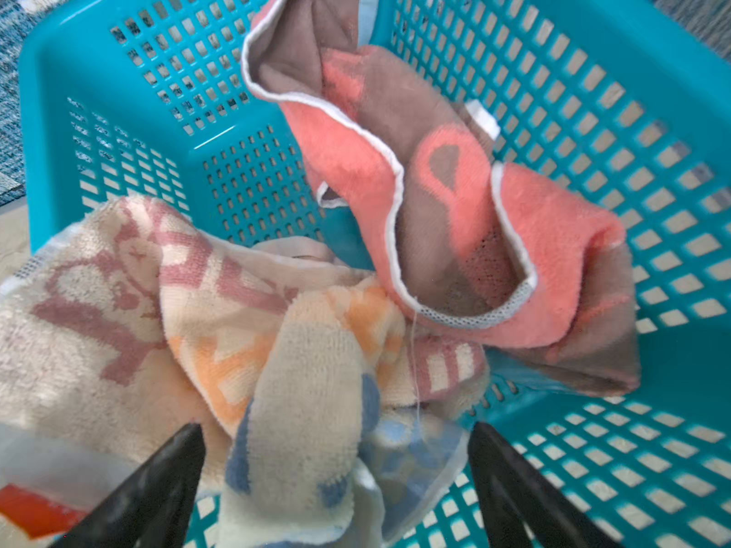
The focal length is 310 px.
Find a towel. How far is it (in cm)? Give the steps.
Location: (501, 259)
Edges: (245, 43), (639, 373)
Apparent size = √((639 - 245)² + (373 - 43)²) = 514 px
Real size ≈ 24.8 cm
Distance from the camera = focal length × real size / apparent size = 310 × 24.8 / 514 = 15.0 cm
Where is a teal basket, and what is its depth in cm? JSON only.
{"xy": [620, 107], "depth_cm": 12.5}
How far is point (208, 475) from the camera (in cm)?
12.2
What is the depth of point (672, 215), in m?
0.123
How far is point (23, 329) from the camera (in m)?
0.111
